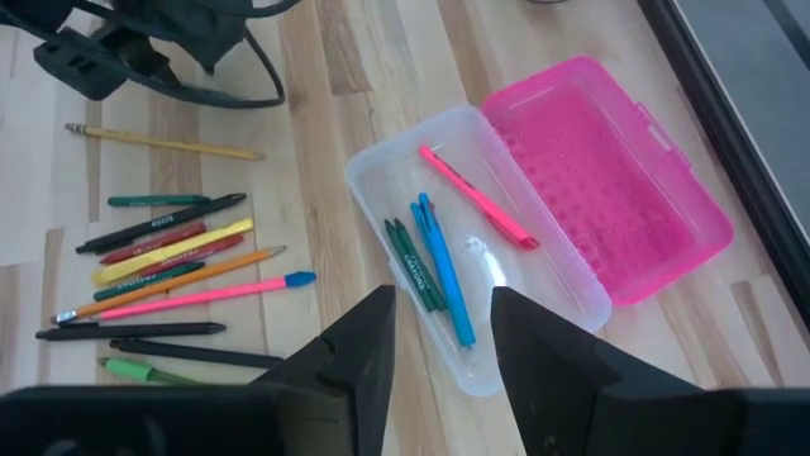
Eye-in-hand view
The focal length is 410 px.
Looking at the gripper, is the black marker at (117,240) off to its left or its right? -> left
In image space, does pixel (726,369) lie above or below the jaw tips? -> below
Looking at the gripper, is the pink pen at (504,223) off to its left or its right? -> right
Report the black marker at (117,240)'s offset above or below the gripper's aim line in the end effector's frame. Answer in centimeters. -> down: 7.3 cm
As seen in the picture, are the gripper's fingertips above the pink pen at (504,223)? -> no
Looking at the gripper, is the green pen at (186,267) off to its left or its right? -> left
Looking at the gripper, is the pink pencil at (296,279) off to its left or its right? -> left
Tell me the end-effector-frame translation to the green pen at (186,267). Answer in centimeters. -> left: 19.6 cm; down: 9.4 cm; forward: 21.4 cm
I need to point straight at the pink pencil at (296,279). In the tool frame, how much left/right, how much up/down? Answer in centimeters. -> left: 10.2 cm; down: 10.1 cm
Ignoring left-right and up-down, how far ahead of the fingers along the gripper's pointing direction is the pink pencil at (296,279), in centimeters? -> 20.9 cm
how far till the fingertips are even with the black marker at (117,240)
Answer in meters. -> 0.225 m
